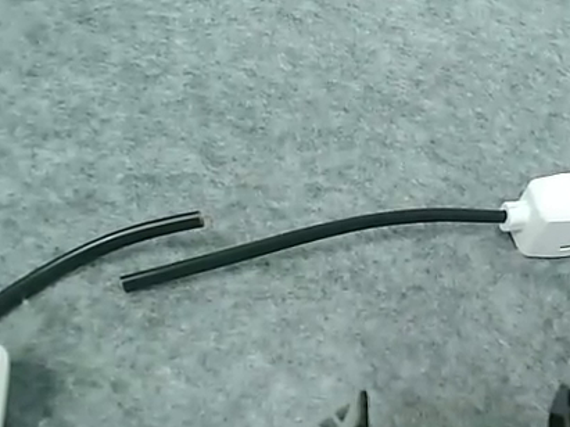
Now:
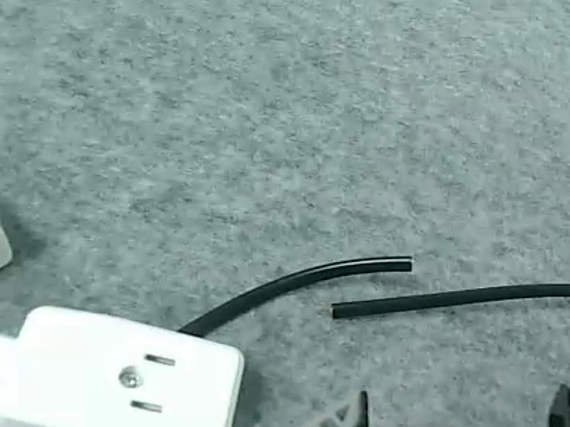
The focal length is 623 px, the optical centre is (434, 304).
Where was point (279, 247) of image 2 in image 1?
[55, 226]
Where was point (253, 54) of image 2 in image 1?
[2, 20]
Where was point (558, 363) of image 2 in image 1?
[388, 295]
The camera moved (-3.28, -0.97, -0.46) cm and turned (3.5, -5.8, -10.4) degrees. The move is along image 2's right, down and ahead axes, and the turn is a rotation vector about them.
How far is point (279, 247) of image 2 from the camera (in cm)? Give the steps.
In image 1: (55, 226)
Lens distortion: small
Without the rotation = (55, 226) rotated by (-3.5, 5.8, 10.4) degrees = (154, 210)
Disparity in x = 154 - 279 = -125 px
Pixels from centre = 154 - 434 = -280 px
Depth = (focal length · move right - pixels from centre · move ahead) / disparity = (623 · (-3.28) - (-280) · (-0.46)) / (-125) = (-2043.44 - 128.8) / (-125) = -2172.24 / (-125) = 17.4 cm
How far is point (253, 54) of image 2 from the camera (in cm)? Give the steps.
In image 1: (2, 20)
Lens distortion: small
Without the rotation = (2, 20) rotated by (-3.5, 5.8, 10.4) degrees = (148, 18)
Disparity in x = 148 - 253 = -105 px
Pixels from centre = 148 - 434 = -286 px
Depth = (focal length · move right - pixels from centre · move ahead) / disparity = (623 · (-3.28) - (-286) · (-0.46)) / (-105) = (-2043.44 - 131.56) / (-105) = -2175 / (-105) = 20.7 cm
